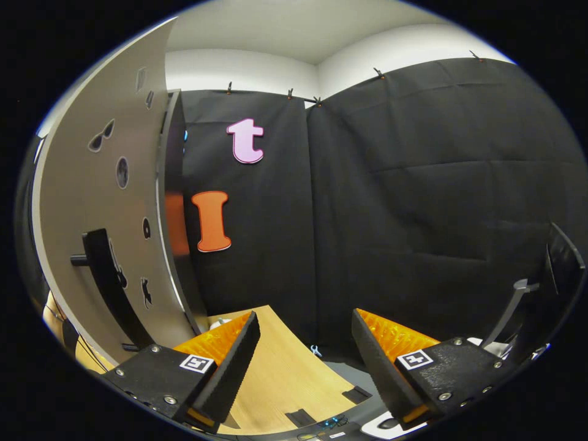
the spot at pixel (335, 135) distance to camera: 14.7 in
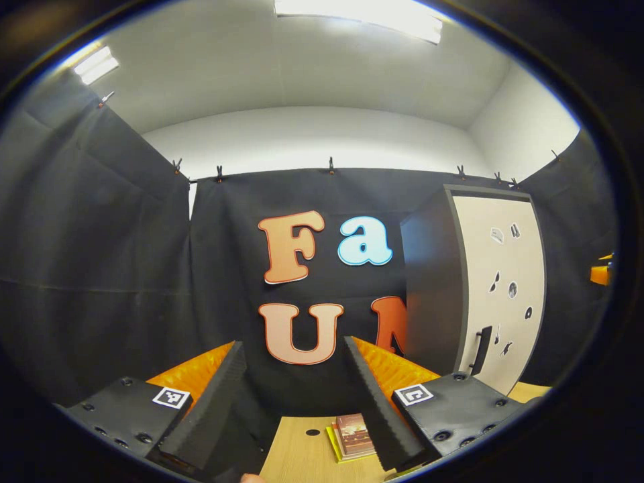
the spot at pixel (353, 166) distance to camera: 41.4 in
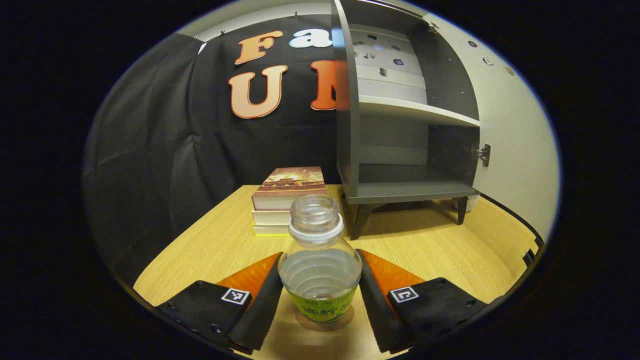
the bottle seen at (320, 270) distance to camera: 3.6 in
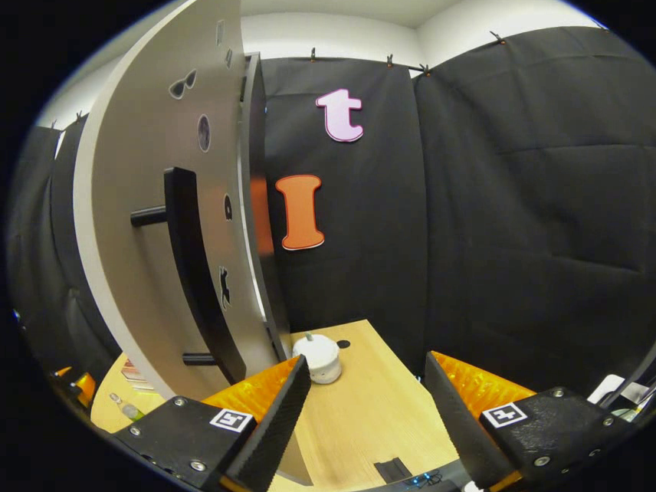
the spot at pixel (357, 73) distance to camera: 13.3 in
